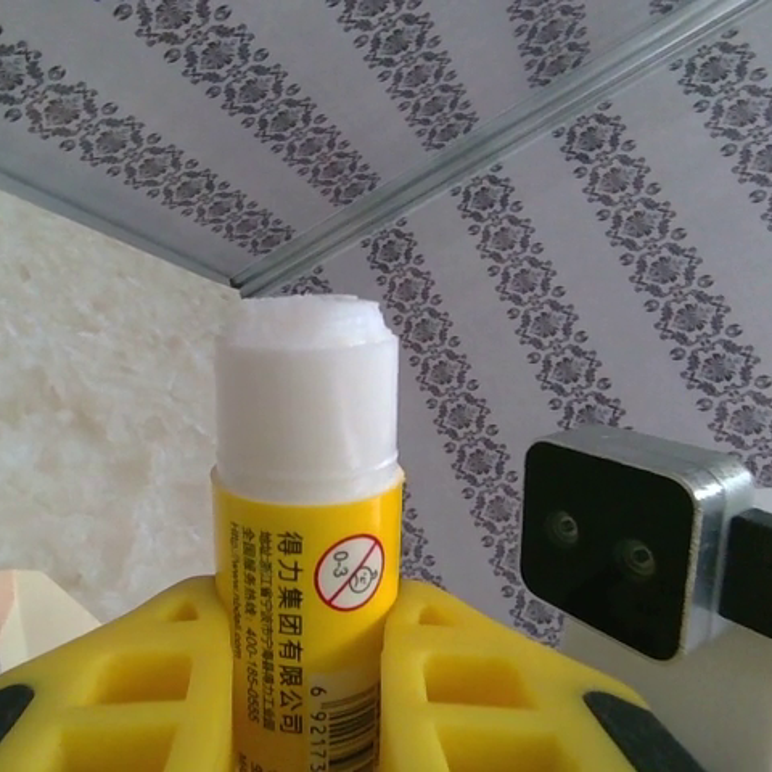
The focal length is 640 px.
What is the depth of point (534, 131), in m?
0.76
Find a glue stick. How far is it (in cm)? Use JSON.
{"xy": [306, 478], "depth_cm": 7.2}
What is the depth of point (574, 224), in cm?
73.8
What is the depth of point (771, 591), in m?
0.12
